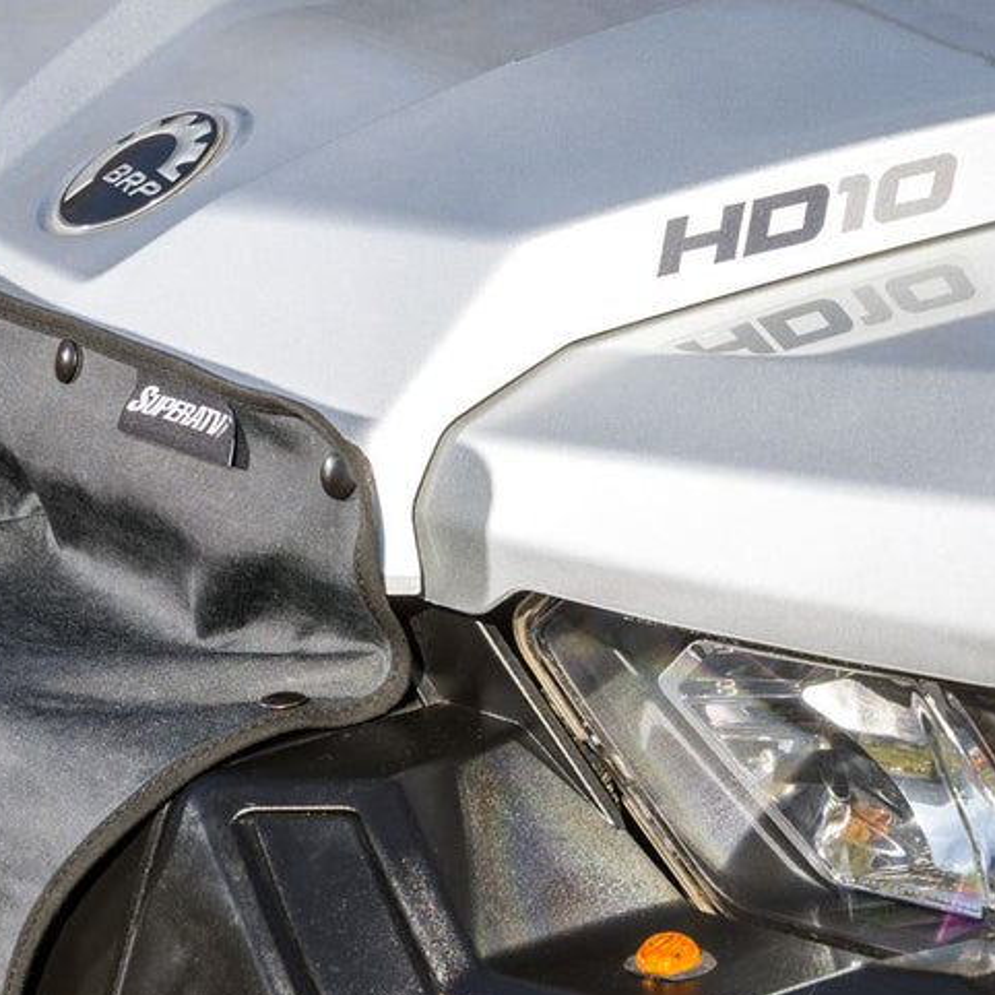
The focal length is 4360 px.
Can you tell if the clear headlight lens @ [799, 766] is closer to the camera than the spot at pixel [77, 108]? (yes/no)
yes
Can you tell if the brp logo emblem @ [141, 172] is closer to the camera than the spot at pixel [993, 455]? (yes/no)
no
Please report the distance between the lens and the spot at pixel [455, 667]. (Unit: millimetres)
1834 mm
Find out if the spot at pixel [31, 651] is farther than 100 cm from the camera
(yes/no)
yes
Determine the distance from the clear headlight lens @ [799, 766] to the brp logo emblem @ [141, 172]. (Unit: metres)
0.467 m
